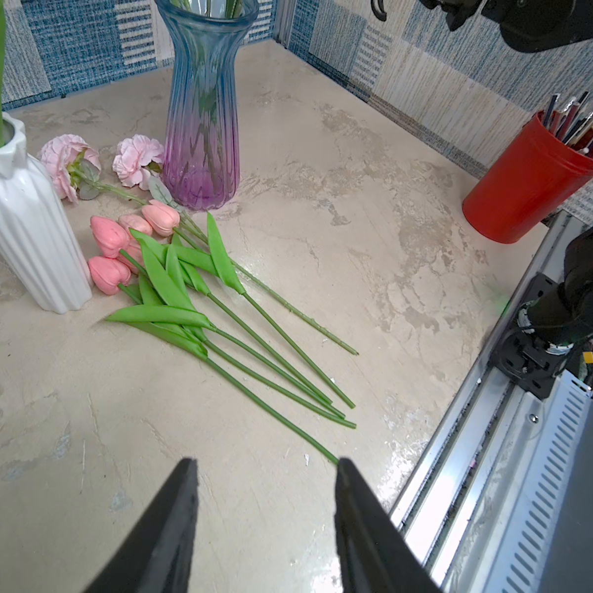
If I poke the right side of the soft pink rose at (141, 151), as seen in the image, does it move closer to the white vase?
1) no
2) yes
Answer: 2)
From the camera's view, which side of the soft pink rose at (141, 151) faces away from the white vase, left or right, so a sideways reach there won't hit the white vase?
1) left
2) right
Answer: 2)
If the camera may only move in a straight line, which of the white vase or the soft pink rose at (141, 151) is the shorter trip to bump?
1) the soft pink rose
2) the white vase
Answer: 2)
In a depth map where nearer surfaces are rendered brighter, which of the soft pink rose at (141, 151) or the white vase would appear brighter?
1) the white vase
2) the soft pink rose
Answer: 1)
